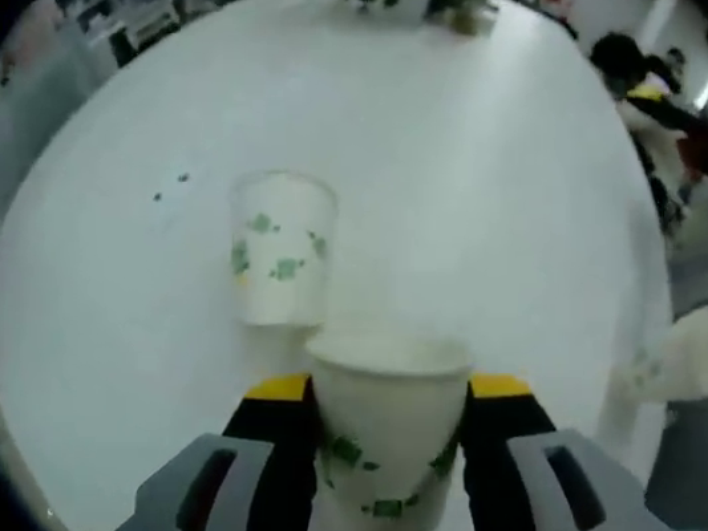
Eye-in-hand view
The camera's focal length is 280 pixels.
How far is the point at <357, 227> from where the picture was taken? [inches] 8.6 in
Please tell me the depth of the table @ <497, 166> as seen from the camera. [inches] 10.1 in
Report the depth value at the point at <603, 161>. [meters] 0.285 m
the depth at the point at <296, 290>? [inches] 5.6 in
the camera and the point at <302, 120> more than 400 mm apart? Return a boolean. false
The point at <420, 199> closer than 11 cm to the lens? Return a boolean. false
